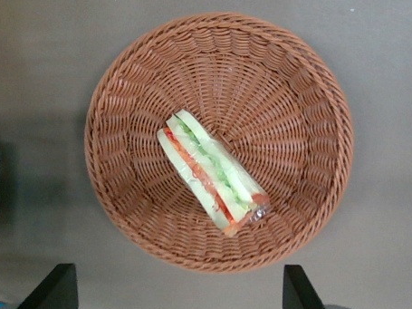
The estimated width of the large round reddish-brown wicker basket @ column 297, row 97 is 29 cm.
